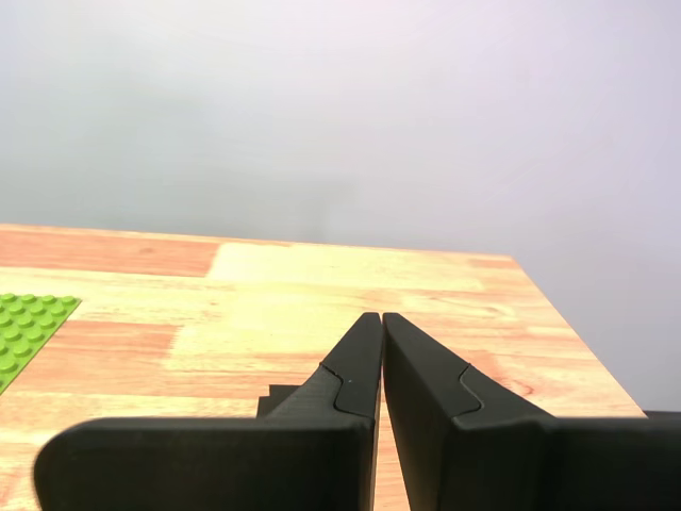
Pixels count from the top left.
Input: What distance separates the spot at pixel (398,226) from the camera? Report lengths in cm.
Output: Maybe 104.1 cm.
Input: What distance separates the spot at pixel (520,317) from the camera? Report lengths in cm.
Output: Maybe 42.0 cm.
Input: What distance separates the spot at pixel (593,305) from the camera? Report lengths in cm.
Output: Maybe 117.8 cm.
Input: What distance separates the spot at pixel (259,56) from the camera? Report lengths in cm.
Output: Maybe 84.5 cm.
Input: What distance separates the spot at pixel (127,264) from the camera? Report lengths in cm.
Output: Maybe 43.1 cm.
